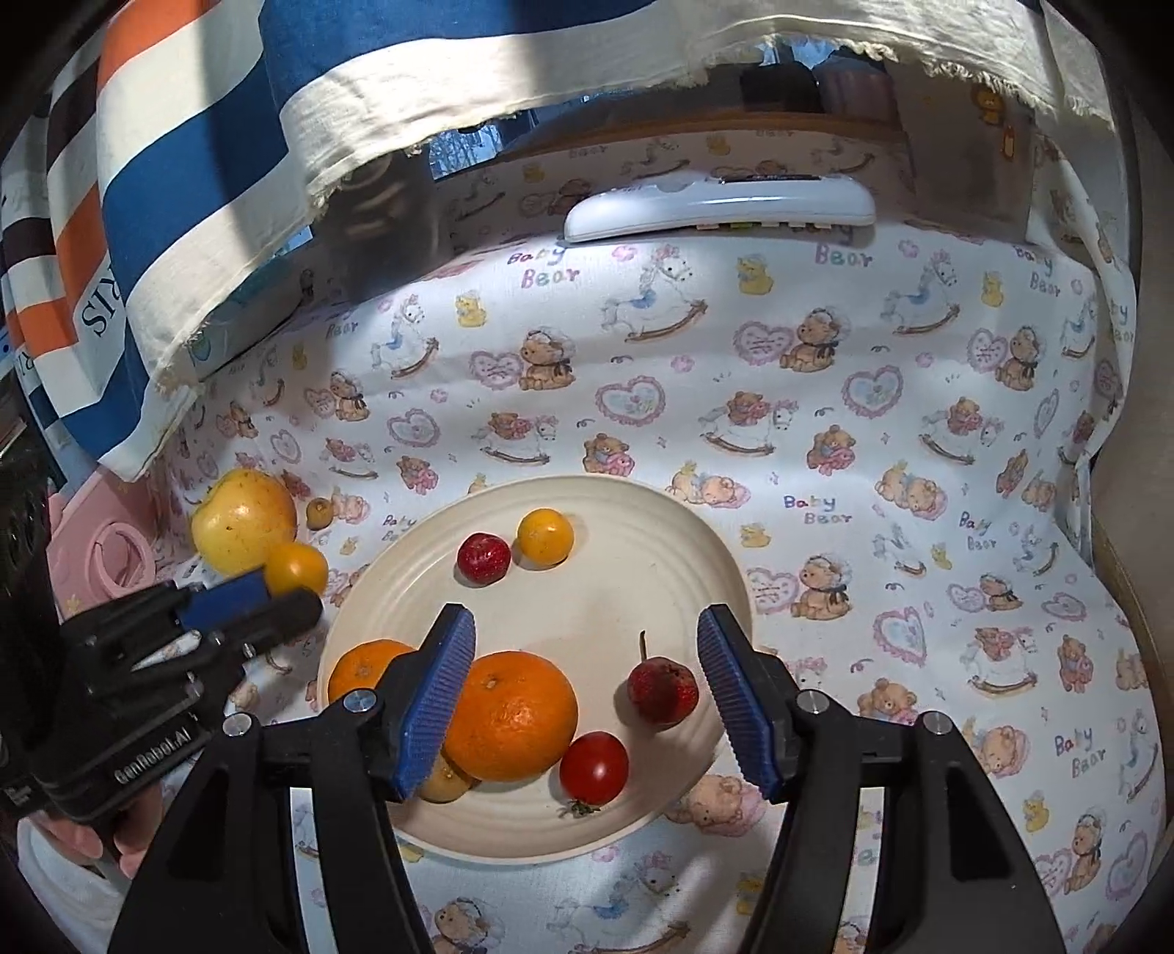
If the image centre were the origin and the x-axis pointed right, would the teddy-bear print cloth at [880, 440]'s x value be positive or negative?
positive
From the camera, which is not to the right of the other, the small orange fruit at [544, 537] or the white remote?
the small orange fruit
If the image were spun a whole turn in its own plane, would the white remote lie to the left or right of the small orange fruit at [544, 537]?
right
